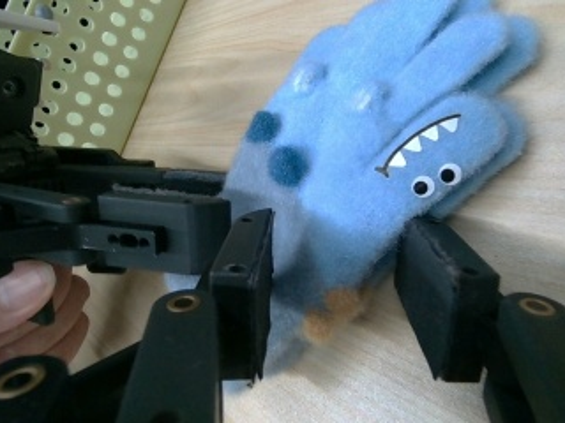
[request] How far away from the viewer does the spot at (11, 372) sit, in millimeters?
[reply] 55 millimeters
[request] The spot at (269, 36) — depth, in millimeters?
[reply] 200 millimeters
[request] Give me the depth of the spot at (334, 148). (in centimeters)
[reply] 9.7 centimeters
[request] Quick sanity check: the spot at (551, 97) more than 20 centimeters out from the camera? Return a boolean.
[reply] false
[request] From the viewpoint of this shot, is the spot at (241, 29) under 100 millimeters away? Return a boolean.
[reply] false
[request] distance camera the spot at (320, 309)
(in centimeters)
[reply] 9.2 centimeters
